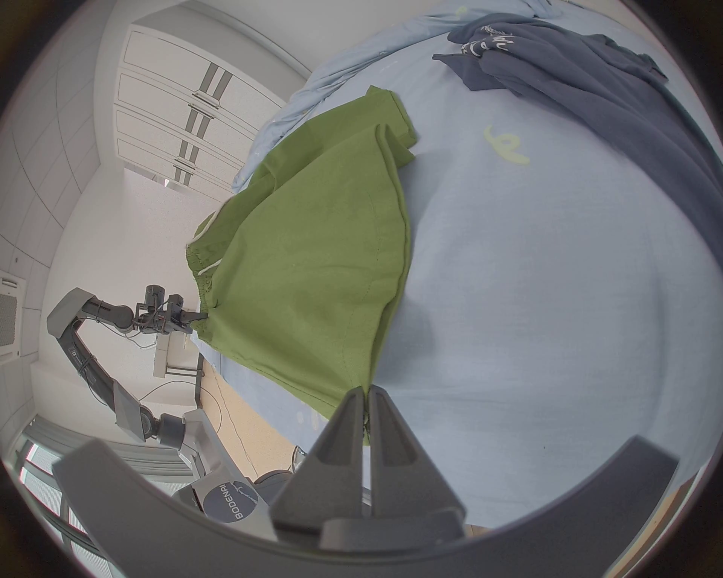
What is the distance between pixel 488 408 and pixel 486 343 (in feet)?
0.104

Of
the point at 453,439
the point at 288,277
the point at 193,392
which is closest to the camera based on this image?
the point at 453,439

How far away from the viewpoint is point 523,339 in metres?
0.073

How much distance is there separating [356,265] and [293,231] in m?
0.087

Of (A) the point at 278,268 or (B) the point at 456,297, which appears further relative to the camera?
(A) the point at 278,268

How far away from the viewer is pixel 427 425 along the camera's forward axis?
0.289ft

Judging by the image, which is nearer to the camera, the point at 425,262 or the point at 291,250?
the point at 425,262

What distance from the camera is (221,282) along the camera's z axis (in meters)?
0.293

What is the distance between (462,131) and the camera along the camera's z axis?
4.89 inches

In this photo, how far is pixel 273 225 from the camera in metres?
0.204

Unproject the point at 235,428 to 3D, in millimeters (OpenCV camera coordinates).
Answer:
(-1229, 1363, 1462)

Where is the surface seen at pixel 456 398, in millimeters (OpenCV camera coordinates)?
(48, 54, 84)

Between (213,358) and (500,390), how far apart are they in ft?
1.771

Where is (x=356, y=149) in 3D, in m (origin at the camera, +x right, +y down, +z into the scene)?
(-0.003, -0.096, 0.116)

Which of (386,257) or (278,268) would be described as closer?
(386,257)

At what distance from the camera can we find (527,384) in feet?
0.217

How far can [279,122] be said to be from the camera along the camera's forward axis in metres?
0.663

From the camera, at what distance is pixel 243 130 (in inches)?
42.17

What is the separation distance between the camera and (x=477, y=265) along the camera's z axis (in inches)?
3.83

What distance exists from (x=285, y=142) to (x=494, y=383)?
414mm

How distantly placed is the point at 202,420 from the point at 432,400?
0.548m

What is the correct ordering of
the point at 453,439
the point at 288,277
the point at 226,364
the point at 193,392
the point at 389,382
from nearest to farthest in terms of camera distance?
1. the point at 453,439
2. the point at 389,382
3. the point at 288,277
4. the point at 226,364
5. the point at 193,392
